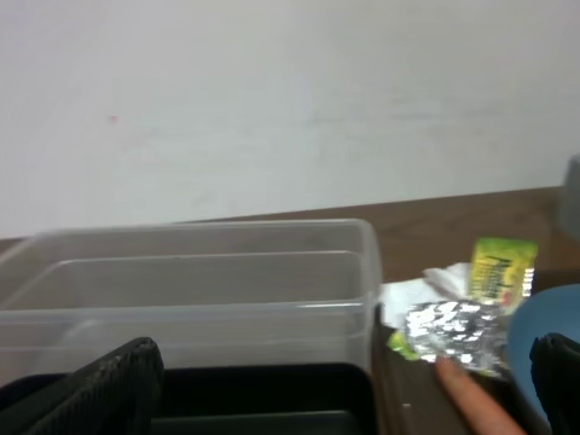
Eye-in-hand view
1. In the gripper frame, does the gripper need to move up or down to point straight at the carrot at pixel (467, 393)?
Go down.
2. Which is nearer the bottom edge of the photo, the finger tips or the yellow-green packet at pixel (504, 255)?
The finger tips are closer to the bottom edge than the yellow-green packet at pixel (504, 255).
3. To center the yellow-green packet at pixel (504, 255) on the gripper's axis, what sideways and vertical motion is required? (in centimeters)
It's 14.5 centimeters right and 11.8 centimeters down.
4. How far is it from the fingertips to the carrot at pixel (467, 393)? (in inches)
Looks like 9.1 inches.
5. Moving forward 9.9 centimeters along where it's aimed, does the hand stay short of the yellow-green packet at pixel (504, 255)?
yep
